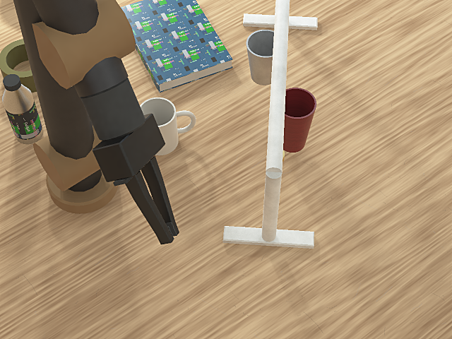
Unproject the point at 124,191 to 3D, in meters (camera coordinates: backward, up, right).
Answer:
(-1.452, -0.040, -0.188)

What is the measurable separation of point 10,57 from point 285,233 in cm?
68.1

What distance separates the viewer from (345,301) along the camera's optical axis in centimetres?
132.2

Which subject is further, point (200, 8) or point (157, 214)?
point (200, 8)

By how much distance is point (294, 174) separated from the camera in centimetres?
147.1

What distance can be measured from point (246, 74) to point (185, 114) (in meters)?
0.217

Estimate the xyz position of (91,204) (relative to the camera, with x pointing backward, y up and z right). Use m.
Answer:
(-1.401, -0.063, -0.241)

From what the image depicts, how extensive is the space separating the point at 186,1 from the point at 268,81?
344mm

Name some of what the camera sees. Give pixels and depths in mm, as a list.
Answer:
- bottle [21, 111]: 1435 mm
- book [176, 42]: 1635 mm

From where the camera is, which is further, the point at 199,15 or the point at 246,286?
the point at 199,15

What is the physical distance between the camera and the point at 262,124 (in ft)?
5.054

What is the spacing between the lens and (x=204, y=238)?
4.570 feet

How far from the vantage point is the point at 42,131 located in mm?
1525

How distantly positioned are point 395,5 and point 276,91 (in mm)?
572

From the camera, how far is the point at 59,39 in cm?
101.2

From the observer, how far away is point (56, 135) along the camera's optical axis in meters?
1.269

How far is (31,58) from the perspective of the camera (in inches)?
43.82

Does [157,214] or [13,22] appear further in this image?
[13,22]
